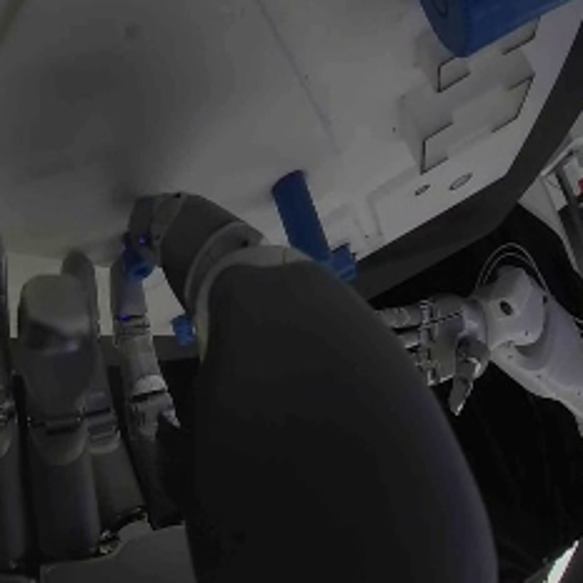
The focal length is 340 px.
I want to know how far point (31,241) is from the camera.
3.6 in
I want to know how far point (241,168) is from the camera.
4.9 in
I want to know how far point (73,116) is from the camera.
2.6 in
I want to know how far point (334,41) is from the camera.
4.1 in
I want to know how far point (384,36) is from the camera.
4.4 in
